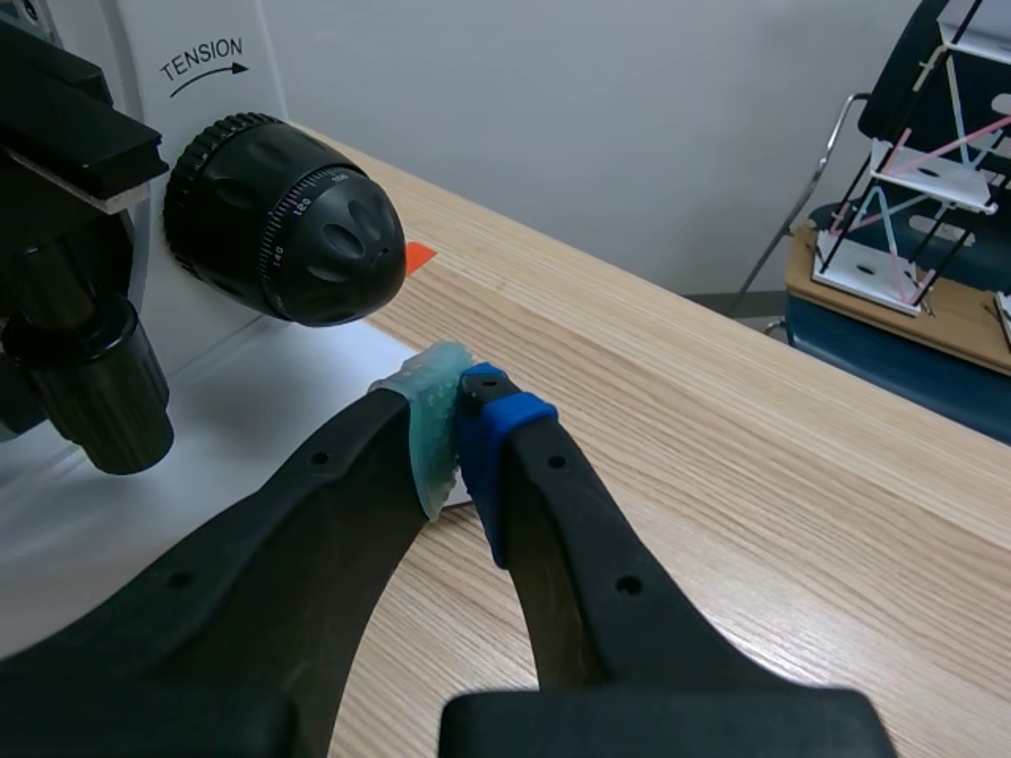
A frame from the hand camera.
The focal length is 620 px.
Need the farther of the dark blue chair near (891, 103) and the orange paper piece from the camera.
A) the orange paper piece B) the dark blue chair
B

